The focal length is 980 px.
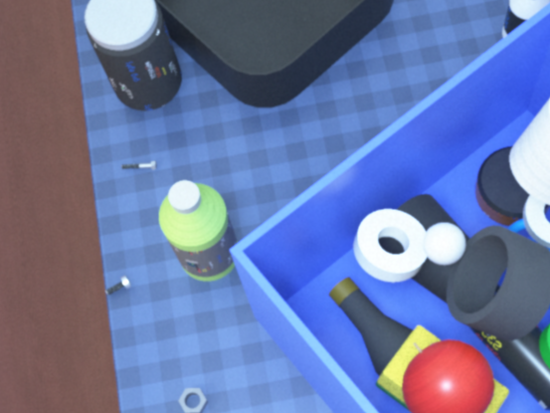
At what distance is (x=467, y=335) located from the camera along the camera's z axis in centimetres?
103.6

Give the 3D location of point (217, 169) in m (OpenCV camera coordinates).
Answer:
(-0.067, -0.043, 1.136)

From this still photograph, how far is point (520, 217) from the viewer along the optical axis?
3.435ft

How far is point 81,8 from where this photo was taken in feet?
4.05

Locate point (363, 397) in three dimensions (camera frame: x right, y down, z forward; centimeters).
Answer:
(7.3, 15.7, 80.4)

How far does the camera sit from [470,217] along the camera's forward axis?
1085mm

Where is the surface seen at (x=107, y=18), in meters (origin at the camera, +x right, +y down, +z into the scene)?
(-0.178, -0.200, 1.046)

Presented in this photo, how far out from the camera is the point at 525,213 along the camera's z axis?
3.107 feet

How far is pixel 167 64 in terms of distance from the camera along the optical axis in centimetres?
111.1

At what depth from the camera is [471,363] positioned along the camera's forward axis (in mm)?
849

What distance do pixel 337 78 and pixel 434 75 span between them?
0.11 metres

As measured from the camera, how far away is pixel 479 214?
3.561 ft

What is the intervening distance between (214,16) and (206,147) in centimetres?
17.7

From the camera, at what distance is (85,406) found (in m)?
1.52
